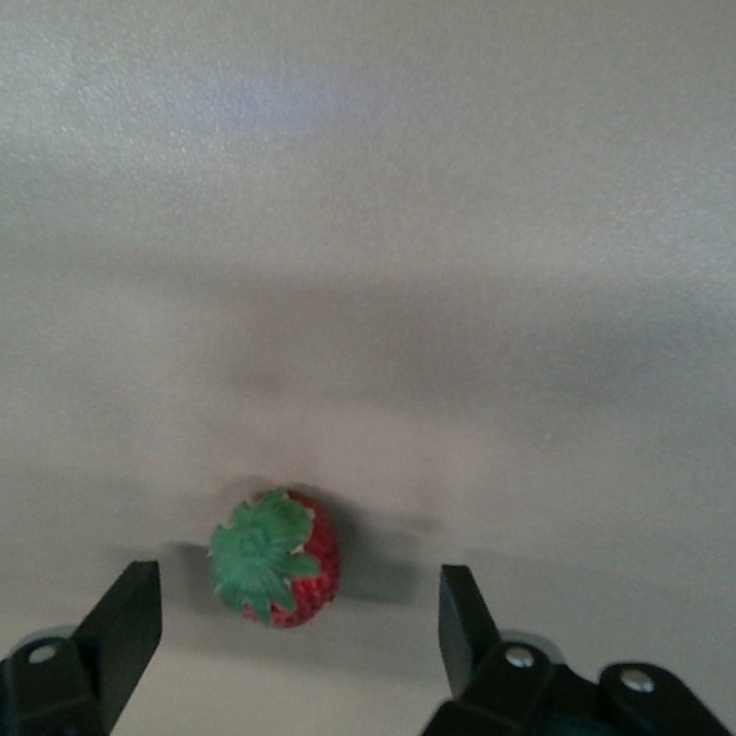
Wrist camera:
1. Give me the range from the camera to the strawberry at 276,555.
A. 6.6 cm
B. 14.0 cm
B.
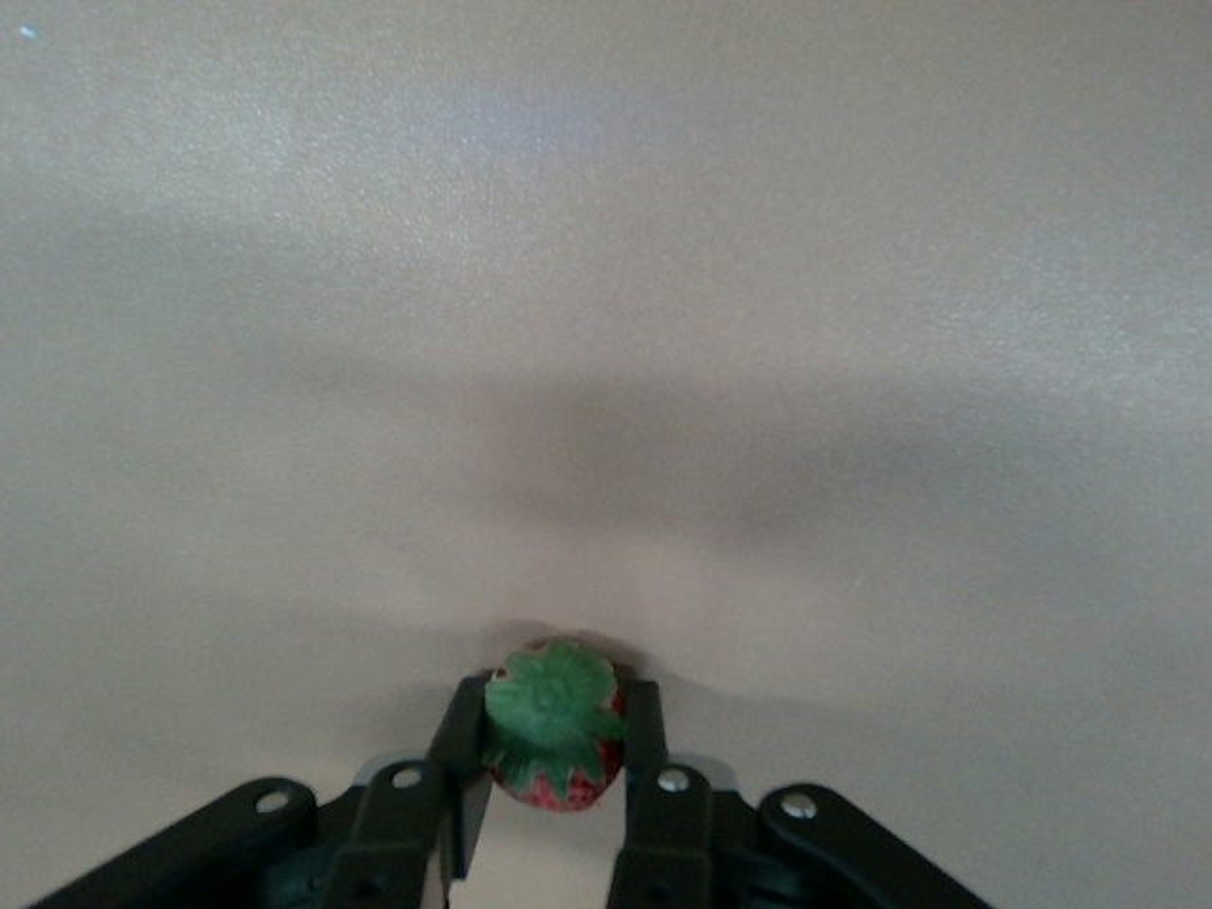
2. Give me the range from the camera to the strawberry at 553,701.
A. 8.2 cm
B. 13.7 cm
B.
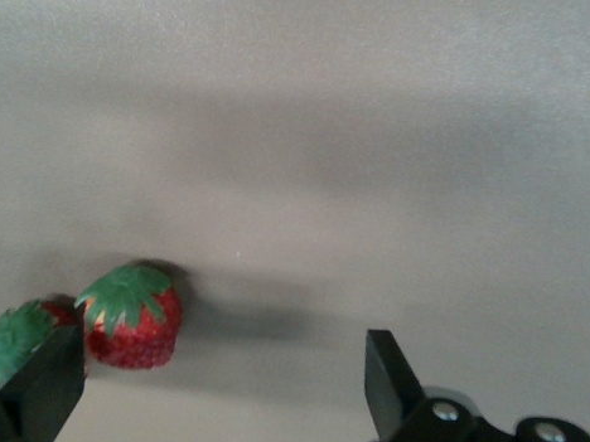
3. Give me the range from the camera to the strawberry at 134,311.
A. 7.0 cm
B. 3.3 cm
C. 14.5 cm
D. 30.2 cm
C.
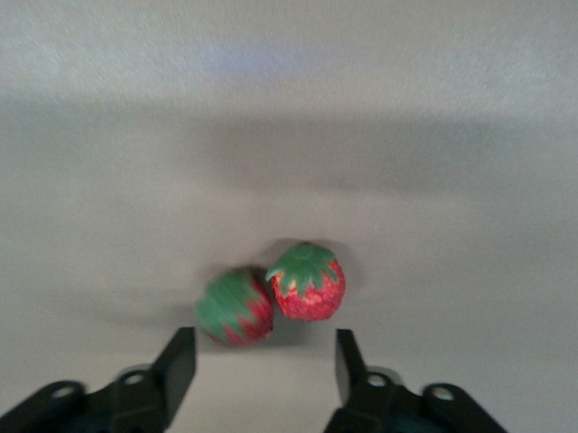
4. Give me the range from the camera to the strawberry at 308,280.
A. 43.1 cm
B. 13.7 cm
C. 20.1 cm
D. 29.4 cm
B.
